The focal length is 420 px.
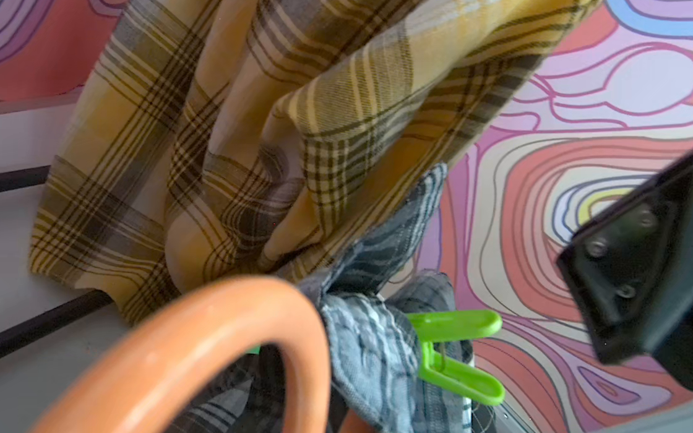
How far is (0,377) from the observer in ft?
0.976

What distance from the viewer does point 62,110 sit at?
0.521 meters

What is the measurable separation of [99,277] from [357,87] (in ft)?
1.082

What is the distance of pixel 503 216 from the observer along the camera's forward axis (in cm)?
75.7

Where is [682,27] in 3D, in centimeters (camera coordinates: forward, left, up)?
(62.9, -41.3, 22.7)

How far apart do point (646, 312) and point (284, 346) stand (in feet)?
0.461

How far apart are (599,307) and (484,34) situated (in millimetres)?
140

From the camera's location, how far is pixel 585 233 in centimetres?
21.6

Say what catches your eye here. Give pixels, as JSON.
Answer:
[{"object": "orange hanger", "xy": [176, 388]}]

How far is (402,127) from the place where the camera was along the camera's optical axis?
0.284 metres

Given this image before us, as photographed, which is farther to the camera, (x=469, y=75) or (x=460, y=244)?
(x=460, y=244)

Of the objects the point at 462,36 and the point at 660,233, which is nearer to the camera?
the point at 660,233

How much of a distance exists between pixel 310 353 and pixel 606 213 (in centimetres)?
19.3

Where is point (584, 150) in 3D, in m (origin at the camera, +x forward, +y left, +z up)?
(0.699, -0.336, 0.093)

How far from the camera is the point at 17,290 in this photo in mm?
344

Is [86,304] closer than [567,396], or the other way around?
[86,304]

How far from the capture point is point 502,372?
84.4cm

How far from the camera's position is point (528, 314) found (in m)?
0.796
